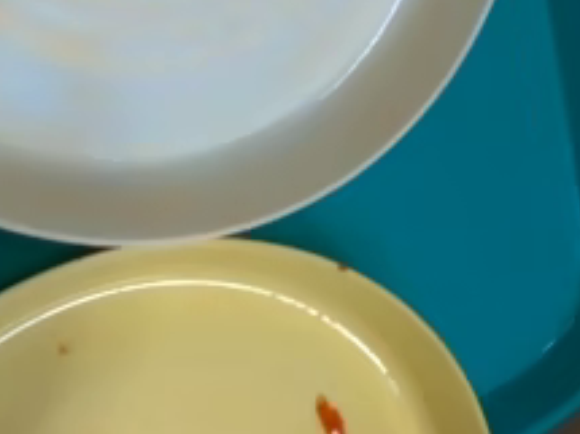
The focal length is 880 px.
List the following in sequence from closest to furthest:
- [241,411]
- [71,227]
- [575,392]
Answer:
[71,227] → [241,411] → [575,392]

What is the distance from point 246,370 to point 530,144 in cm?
10.7

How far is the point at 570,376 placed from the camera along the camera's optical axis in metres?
0.274

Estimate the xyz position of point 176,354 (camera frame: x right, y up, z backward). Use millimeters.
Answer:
(-28, -34, -216)

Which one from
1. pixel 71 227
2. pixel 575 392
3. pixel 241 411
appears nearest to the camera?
pixel 71 227

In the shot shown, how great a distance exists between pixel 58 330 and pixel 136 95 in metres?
0.056

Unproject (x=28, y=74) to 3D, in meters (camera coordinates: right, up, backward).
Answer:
(-0.055, 0.030, -0.191)

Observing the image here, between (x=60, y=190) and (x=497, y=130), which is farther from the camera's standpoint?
(x=497, y=130)

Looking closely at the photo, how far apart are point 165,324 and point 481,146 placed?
0.339 ft

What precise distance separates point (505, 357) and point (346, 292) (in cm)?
7.7

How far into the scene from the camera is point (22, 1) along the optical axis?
0.188 meters

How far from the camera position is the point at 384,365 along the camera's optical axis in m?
0.239

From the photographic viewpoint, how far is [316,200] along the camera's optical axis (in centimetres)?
21.0

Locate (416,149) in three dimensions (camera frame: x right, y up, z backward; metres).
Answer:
(0.035, 0.018, -0.241)

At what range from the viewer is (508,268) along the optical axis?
0.868 feet

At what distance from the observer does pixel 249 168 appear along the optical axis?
0.210 m

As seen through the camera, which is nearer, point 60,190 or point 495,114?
point 60,190

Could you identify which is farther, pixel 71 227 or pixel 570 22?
pixel 570 22

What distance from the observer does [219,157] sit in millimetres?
209

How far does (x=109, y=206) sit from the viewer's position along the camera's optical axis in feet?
0.637

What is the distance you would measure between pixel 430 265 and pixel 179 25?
3.93 inches

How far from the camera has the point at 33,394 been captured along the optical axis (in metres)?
0.204

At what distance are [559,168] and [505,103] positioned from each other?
30 millimetres
